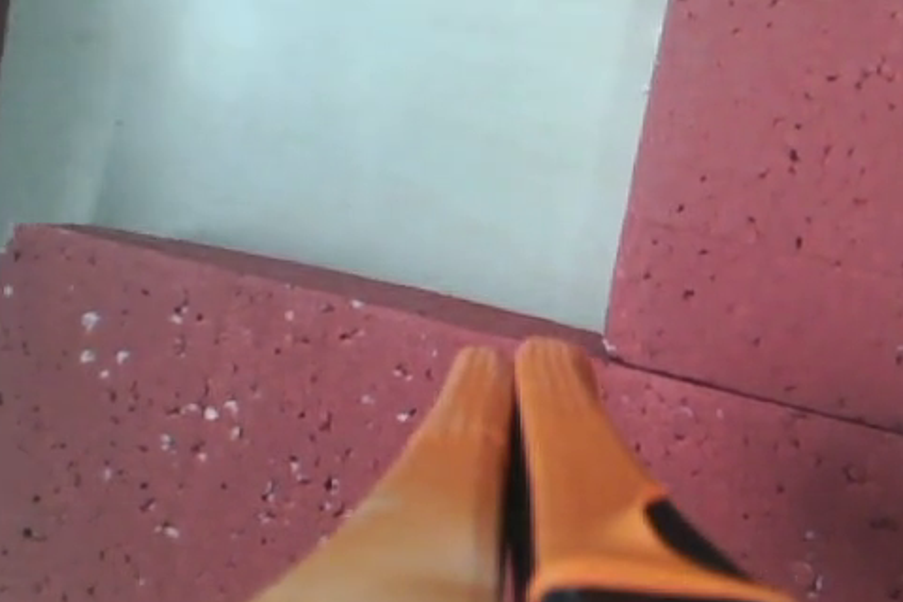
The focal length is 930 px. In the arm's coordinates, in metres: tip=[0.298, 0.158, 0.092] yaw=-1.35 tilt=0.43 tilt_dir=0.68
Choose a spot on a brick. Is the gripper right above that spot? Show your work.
Brick: pixel (206, 453)
Going straight down, the gripper lands at: (598, 309)
Offset right in the image ≈ -0.073 m
Offset up in the image ≈ -0.025 m
Image right, in the arm's axes = (cos(yaw), sin(yaw)) = (cos(-1.35), sin(-1.35)) = (0.219, -0.976)
Image up, in the arm's axes = (-sin(yaw), cos(yaw)) = (0.976, 0.219)
Move = offset right × image right + offset up × image up = -0.073 × (0.219, -0.976) + (-0.025) × (0.976, 0.219) = (-0.040, 0.066) m
Target = tip + move = (0.298, 0.158) + (-0.040, 0.066) = (0.258, 0.224) m
Length of the move = √((-0.040)² + 0.066²) = 0.077 m
Lined up (within 0.02 m)? 0.077 ≥ 0.02, so no
